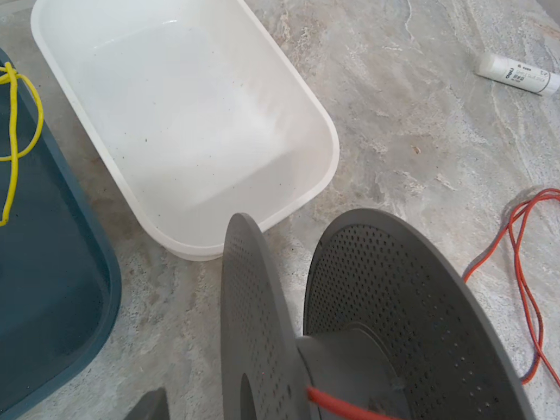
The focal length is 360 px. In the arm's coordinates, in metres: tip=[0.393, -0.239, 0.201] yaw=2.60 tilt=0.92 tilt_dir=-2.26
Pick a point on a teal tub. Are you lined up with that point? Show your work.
Teal tub: at (101, 248)
Spot straight below the gripper: (210, 395)
Error right in the picture ≈ -0.075 m
Error up in the picture ≈ 0.075 m
Picture right, in the arm's axes = (cos(yaw), sin(yaw)) = (cos(2.60), sin(2.60)) = (-0.857, 0.516)
Picture up, in the arm's axes = (-sin(yaw), cos(yaw)) = (-0.516, -0.857)
Move = error right × picture right + error up × picture up = -0.075 × (-0.857, 0.516) + 0.075 × (-0.516, -0.857) = (0.026, -0.103) m
Goal = tip + move = (0.393, -0.239) + (0.026, -0.103) = (0.419, -0.342) m
Distance to move = √(0.026² + (-0.103)²) = 0.106 m
Lined up (within 0.02 m)? 0.106 ≥ 0.02, so no
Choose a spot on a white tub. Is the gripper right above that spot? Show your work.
White tub: at (186, 94)
Spot straight below the gripper: (210, 395)
Error right in the picture ≈ -0.040 m
Error up in the picture ≈ 0.236 m
Picture right, in the arm's axes = (cos(yaw), sin(yaw)) = (cos(2.60), sin(2.60)) = (-0.857, 0.516)
Picture up, in the arm's axes = (-sin(yaw), cos(yaw)) = (-0.516, -0.857)
Move = error right × picture right + error up × picture up = -0.040 × (-0.857, 0.516) + 0.236 × (-0.516, -0.857) = (-0.087, -0.223) m
Goal = tip + move = (0.393, -0.239) + (-0.087, -0.223) = (0.306, -0.462) m
Distance to move = √((-0.087)² + (-0.223)²) = 0.239 m
Lined up (within 0.02 m)? 0.239 ≥ 0.02, so no
